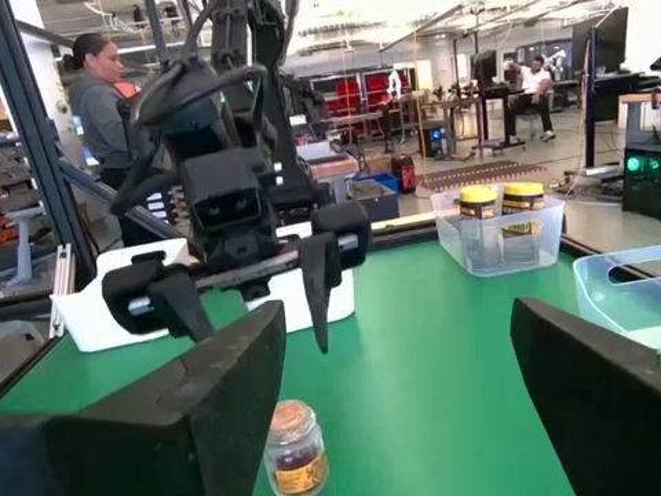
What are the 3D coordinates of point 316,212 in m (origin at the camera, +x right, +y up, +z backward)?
(-0.010, 0.026, -0.326)

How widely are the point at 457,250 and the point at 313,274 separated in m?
0.412

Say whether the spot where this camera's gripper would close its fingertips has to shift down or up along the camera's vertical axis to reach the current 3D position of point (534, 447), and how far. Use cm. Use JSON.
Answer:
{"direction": "down", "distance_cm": 12.7}

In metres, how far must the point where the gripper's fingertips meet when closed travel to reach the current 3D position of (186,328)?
0.229

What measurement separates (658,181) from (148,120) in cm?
392.1

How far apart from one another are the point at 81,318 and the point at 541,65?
5.364 metres

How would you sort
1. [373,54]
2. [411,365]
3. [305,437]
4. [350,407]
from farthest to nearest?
[373,54] → [411,365] → [350,407] → [305,437]

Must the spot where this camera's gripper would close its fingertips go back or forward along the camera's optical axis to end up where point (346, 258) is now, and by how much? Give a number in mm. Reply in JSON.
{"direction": "forward", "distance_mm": 239}

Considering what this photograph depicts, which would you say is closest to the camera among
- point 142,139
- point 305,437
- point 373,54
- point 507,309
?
point 305,437

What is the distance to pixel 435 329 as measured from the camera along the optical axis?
1.642 ft

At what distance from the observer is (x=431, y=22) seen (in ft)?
16.048

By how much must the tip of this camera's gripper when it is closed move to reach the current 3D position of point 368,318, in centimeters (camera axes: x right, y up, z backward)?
(3.2, -7.1, -45.0)

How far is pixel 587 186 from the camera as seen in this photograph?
4025 millimetres

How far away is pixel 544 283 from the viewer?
56.1cm

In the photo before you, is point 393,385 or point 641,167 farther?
point 641,167

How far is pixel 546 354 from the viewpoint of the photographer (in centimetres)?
8.8

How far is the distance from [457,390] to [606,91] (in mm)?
4542

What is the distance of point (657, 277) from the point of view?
0.435 meters

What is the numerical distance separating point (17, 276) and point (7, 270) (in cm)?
15.2

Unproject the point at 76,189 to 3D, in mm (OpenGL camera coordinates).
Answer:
(-419, 97, -753)

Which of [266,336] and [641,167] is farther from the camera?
[641,167]

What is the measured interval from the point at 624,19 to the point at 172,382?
483.9 centimetres

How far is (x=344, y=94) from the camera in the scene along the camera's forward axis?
16.119ft

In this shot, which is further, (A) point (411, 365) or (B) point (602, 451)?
(A) point (411, 365)

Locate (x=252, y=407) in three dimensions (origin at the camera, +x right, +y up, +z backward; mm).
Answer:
(-14, -29, -82)

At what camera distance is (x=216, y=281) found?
1.054 feet

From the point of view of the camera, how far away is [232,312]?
66.4 cm
